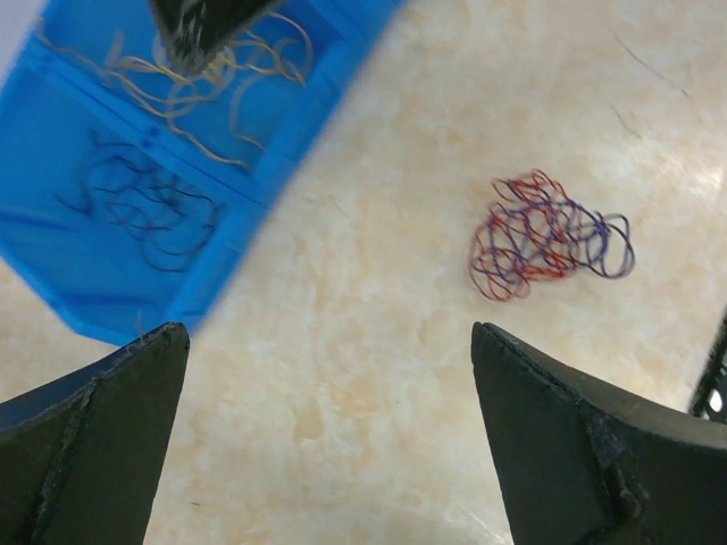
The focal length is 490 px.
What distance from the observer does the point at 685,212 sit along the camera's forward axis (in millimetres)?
348

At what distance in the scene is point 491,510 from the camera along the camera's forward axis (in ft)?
1.192

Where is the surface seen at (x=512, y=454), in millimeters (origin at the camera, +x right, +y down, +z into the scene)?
(35, 43, 119)

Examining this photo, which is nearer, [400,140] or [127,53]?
[400,140]

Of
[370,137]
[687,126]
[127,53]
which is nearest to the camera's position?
[687,126]

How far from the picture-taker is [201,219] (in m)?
0.449

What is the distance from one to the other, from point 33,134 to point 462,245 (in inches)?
15.71

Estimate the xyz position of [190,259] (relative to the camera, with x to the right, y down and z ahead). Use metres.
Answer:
(-0.163, -0.012, 0.449)

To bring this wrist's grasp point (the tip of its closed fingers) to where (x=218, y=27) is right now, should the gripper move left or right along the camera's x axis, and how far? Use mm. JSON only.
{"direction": "left", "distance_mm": 47}

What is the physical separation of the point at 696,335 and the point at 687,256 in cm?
5.3

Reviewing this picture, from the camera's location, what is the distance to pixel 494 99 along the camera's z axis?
15.35 inches

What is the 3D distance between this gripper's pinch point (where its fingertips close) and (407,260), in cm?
25.4

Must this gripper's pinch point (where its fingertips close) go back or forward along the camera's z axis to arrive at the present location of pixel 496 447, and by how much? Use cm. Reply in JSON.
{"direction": "back", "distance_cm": 1.9}

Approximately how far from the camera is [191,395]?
1.447ft

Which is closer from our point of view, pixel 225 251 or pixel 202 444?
pixel 225 251

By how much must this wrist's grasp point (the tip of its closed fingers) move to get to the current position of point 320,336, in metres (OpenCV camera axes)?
(-0.025, 0.035, 0.263)

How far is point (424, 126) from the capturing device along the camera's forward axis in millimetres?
403

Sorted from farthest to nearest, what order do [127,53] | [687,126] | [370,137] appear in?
[127,53] → [370,137] → [687,126]

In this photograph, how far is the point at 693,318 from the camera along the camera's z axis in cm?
34.1

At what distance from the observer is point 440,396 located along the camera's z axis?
1.248ft

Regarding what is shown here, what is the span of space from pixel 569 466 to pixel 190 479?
423 mm

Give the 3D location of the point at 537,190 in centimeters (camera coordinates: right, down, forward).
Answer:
(12.9, -6.1, 37.5)

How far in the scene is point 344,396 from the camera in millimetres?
401

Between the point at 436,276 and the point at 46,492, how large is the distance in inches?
13.22

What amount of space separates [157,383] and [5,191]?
438 mm

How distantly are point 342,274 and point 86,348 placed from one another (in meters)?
0.284

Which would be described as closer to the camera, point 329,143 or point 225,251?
point 225,251
